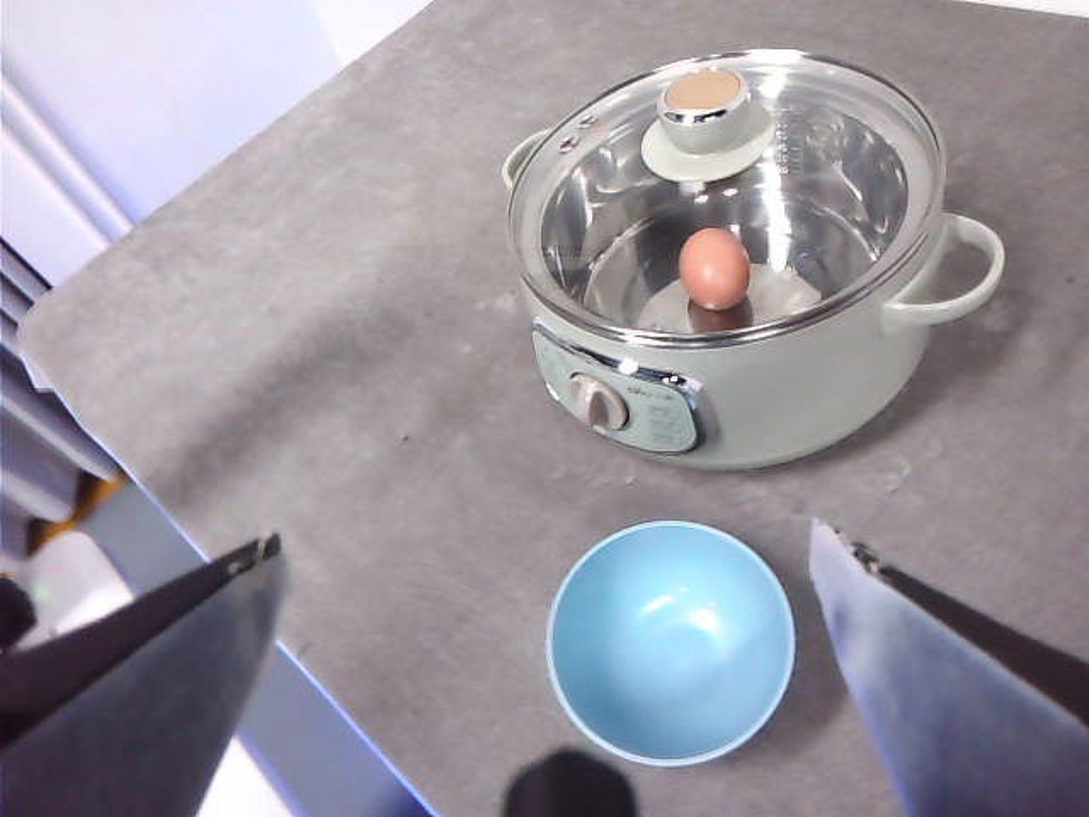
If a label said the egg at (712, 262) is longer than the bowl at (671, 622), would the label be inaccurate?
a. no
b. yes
b
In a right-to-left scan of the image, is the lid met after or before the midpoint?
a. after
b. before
b
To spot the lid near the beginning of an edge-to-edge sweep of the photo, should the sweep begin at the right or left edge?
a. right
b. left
a
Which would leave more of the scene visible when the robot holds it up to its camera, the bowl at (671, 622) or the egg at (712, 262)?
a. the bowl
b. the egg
b
